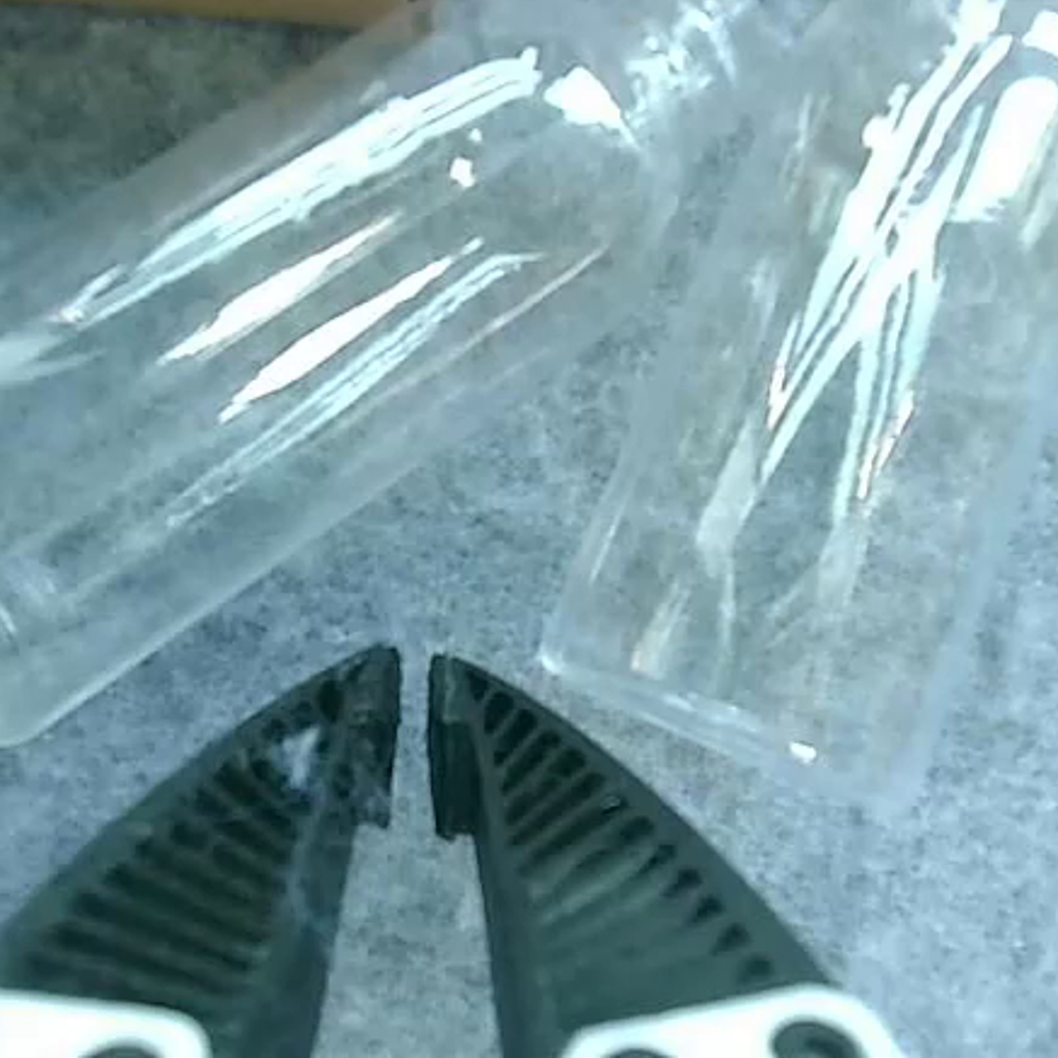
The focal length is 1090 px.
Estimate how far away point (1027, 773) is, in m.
0.142
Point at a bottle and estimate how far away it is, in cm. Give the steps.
Pixel: (785, 562)
Edge pixels: (715, 254), (1052, 376)
Size in pixels = sqrt((1052 - 715)**2 + (376 - 254)**2) = 358 px
Physical size ~ 4.9 cm
Depth = focal length * physical size / size in pixels = 1090 * 4.9 / 358 = 14.9 cm
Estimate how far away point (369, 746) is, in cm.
11.0
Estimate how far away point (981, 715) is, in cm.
14.2
